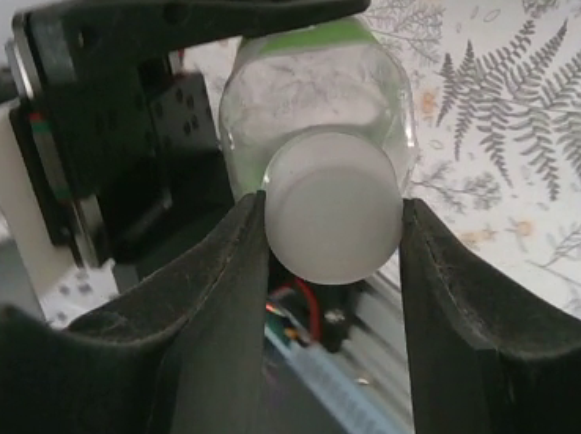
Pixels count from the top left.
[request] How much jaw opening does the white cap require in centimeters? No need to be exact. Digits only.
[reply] 3
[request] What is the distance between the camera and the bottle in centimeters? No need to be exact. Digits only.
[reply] 17
